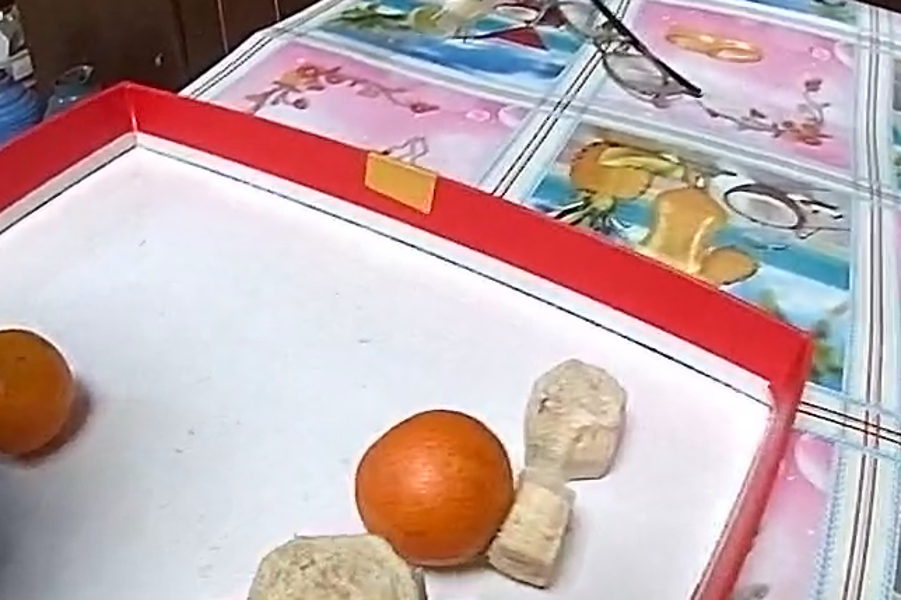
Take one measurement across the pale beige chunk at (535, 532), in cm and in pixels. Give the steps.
Physical span ≈ 2.2 cm
Opposite edges: (513, 579), (561, 481)
Span in pixels = √((561 − 513)² + (579 − 481)²) = 109 px
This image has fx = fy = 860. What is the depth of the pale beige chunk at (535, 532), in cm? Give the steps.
Depth = focal length × physical span ÷ span in pixels = 860 × 2.2 ÷ 109 = 17.4 cm
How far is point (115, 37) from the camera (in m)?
1.356
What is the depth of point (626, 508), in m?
0.192
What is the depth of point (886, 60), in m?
0.349
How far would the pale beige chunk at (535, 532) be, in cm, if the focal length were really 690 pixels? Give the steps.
Depth = focal length × physical span ÷ span in pixels = 690 × 2.2 ÷ 109 = 13.9 cm
